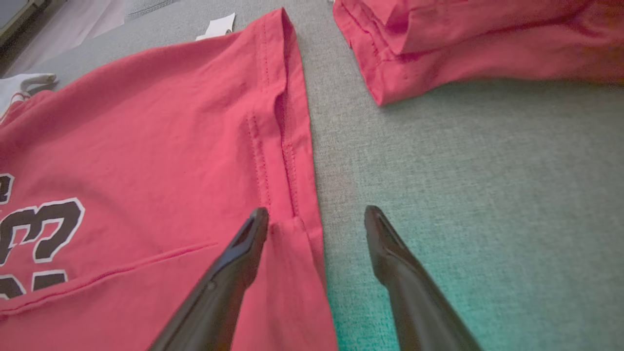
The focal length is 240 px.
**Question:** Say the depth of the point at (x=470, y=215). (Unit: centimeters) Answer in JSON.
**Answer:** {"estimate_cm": 10.4}

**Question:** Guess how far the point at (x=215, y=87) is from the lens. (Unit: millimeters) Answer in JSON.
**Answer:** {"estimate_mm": 155}

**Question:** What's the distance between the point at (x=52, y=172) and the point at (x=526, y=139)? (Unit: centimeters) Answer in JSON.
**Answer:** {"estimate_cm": 28.0}

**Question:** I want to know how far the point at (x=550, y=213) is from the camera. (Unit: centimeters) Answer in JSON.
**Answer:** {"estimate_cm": 9.8}

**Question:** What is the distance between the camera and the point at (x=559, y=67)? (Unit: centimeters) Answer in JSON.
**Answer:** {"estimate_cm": 10.1}

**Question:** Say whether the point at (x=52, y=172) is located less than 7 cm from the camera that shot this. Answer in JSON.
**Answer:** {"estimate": false}

